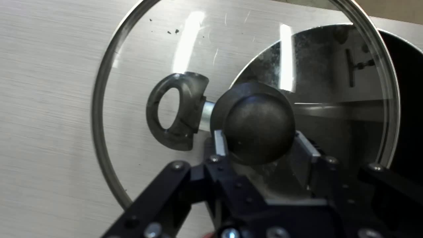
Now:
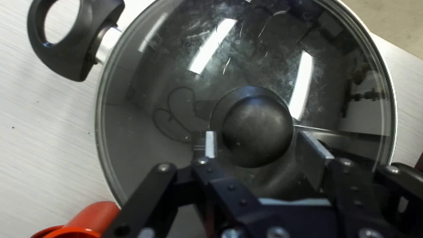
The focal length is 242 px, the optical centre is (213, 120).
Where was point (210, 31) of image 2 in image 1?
hidden
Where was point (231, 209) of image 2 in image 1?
on the gripper
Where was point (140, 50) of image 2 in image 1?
hidden
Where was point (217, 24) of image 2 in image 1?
hidden
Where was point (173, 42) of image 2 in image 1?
hidden
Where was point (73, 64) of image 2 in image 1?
[187, 139]
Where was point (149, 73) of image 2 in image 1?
hidden
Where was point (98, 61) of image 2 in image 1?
[201, 130]
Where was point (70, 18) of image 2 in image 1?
[146, 91]
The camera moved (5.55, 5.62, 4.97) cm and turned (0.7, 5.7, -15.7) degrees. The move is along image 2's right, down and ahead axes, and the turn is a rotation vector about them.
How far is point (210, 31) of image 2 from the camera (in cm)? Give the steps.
In image 1: hidden, so can't triangulate
Estimated depth ≈ 19.5 cm
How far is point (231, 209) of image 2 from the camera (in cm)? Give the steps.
In image 1: it moves with the camera, so can't triangulate
Estimated depth ≈ 8.5 cm
